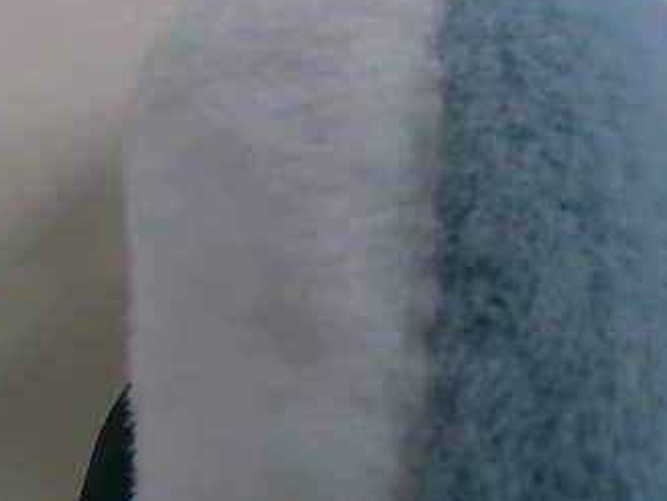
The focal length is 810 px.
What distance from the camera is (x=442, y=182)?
49 mm

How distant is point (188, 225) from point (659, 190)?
30 millimetres

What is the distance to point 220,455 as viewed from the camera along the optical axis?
0.163ft

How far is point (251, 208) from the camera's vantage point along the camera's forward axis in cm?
5.1

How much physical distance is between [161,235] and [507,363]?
24 mm

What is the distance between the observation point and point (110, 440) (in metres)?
0.07

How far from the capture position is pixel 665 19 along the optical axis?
59 mm

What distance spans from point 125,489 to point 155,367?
0.046ft

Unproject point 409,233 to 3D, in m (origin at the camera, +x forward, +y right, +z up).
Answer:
(0.049, 0.005, 0.001)

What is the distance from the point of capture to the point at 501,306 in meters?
0.05

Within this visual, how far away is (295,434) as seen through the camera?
4.8cm

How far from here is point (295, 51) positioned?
0.05 m

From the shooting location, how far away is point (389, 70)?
5.1cm

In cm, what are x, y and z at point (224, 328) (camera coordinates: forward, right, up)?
(5.1, -0.7, -0.5)

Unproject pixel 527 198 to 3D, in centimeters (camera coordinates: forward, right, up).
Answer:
(4.8, 1.1, 0.3)

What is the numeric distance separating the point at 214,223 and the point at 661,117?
0.03 meters
